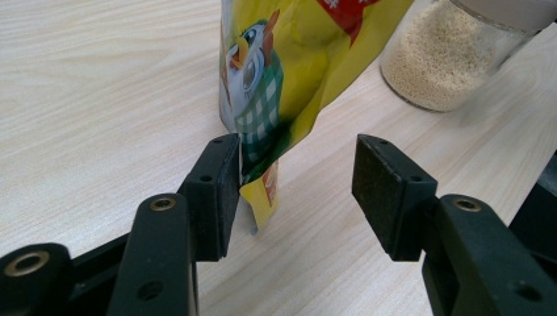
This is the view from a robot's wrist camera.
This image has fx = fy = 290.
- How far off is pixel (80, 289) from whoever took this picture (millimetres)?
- 61 mm.
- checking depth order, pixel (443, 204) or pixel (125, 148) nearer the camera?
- Pixel (443, 204).
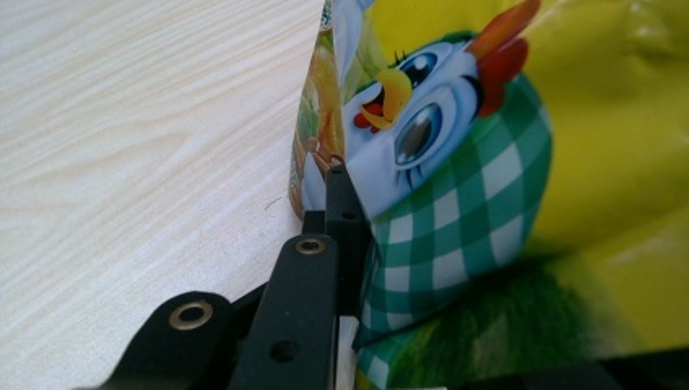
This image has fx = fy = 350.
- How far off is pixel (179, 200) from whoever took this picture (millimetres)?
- 153 mm.
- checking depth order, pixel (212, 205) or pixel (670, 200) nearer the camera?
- Pixel (670, 200).
